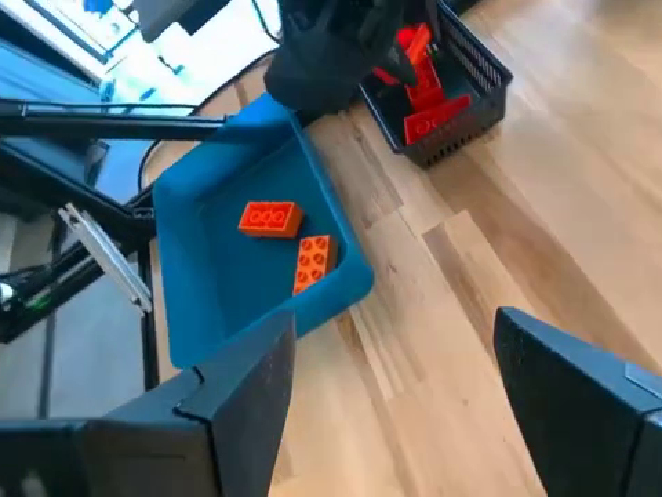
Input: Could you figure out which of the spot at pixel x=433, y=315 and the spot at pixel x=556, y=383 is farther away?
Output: The spot at pixel x=433, y=315.
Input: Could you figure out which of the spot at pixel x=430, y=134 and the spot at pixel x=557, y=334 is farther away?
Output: The spot at pixel x=430, y=134.
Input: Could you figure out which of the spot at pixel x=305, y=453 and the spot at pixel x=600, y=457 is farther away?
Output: The spot at pixel x=305, y=453.
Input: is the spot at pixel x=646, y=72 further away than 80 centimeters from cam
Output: No.
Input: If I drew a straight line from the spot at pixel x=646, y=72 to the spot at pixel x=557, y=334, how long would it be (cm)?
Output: Roughly 36.7 centimeters.
